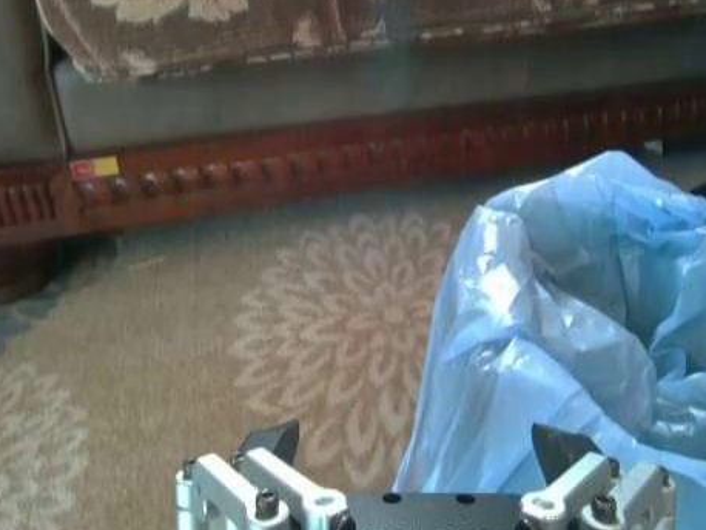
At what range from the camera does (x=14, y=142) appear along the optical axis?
659 mm

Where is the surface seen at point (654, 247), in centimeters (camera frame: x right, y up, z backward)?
(21.4, 1.0, -33.9)

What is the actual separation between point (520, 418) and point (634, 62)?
2.555 ft

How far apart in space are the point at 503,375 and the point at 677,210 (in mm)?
183

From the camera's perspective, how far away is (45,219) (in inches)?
27.43

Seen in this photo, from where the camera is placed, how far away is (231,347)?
2.230 ft

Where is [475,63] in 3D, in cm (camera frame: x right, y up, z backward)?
(19.0, 23.3, -76.1)

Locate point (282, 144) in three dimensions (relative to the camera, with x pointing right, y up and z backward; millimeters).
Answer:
(-99, 131, -737)

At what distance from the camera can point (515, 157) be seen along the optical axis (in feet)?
2.716

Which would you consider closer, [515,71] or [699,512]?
[699,512]

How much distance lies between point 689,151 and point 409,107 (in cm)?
65.4

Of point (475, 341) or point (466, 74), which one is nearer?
point (475, 341)

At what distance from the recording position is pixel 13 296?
75.8 cm

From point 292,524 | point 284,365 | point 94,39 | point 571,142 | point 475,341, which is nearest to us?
point 292,524

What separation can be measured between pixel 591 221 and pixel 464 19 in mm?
354

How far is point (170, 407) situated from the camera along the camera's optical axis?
61.1 centimetres

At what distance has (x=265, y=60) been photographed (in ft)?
2.054

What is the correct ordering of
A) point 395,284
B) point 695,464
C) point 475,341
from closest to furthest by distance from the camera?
point 695,464, point 475,341, point 395,284

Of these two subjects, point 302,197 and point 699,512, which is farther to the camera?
point 302,197

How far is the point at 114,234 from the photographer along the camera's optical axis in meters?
0.880

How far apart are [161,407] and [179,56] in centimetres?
30.8

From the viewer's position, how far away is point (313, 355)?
26.12 inches

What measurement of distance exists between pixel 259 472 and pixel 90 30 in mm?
544
